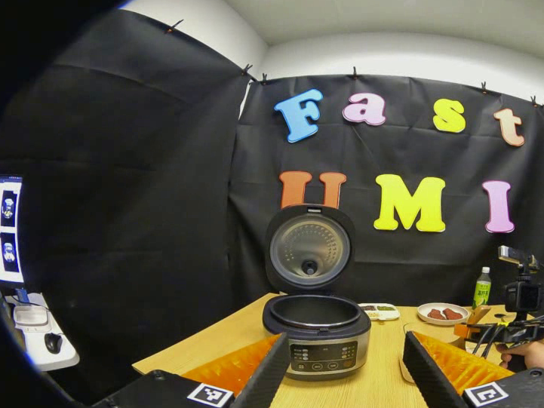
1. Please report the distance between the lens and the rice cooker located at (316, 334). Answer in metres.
It's roughly 0.35 m from the lens.
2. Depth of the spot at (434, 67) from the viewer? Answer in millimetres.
The spot at (434, 67) sits about 1017 mm away.
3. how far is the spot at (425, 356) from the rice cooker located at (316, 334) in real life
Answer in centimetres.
~31 cm
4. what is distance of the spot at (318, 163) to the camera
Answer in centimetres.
Depth: 112 cm.
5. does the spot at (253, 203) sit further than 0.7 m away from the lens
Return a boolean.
True
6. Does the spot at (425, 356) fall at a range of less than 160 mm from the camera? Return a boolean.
True
